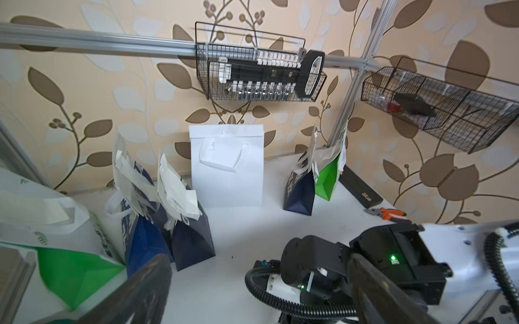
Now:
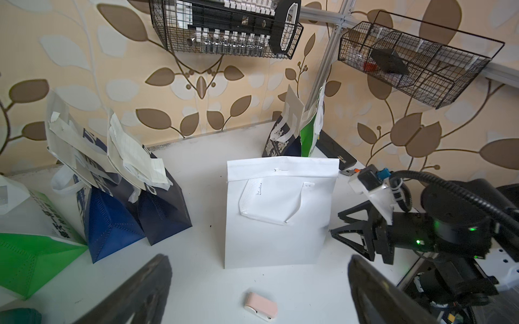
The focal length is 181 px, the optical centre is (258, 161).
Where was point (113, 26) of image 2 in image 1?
[167, 78]
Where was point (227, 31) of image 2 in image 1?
[258, 82]
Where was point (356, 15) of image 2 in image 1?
[378, 59]
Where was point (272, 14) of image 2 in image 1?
[298, 66]
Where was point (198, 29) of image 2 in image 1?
[234, 82]
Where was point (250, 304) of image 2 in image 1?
out of view
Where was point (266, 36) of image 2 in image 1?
[292, 84]
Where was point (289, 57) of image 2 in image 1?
[313, 99]
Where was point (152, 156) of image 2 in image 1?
[187, 188]
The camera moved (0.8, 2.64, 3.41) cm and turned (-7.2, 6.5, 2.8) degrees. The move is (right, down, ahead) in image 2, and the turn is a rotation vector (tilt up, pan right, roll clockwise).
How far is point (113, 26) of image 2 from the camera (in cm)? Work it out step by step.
Same point in image 1: (167, 78)
Lens distortion: small, but non-square pixels can throw off triangulation
Estimated depth ≈ 43.6 cm
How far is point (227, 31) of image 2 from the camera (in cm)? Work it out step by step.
Same point in image 1: (258, 82)
Lens distortion: small, but non-square pixels can throw off triangulation
Estimated depth ≈ 42.4 cm
